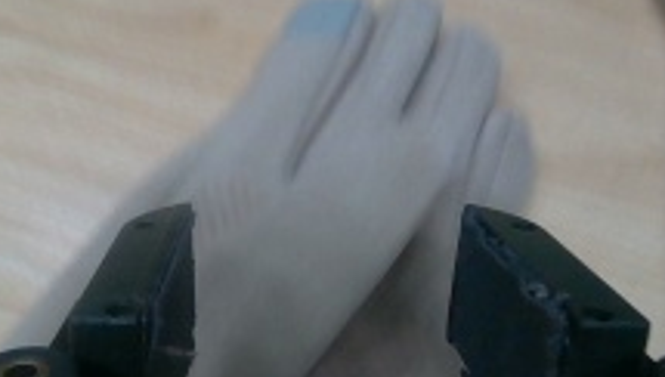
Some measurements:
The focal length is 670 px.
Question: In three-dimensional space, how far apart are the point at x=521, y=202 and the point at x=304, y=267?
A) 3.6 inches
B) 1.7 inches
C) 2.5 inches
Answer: C

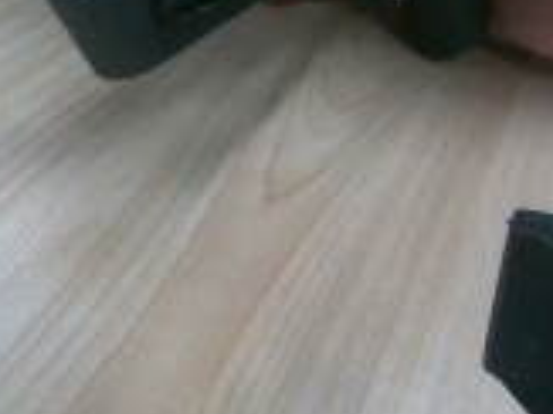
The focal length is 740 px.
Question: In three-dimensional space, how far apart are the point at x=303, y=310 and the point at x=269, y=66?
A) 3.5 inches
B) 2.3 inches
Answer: A

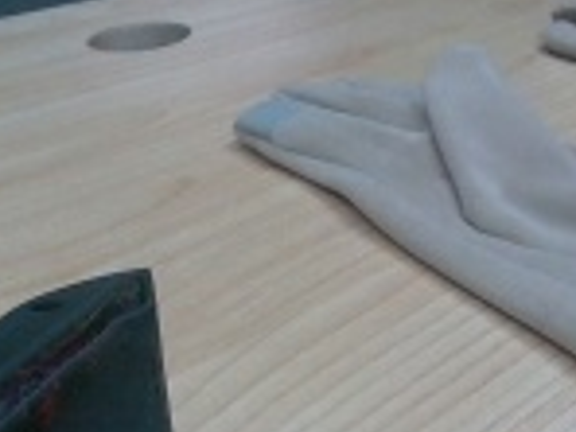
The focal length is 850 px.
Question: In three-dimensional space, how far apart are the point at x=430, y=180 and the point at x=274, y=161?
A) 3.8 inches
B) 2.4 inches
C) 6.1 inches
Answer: B

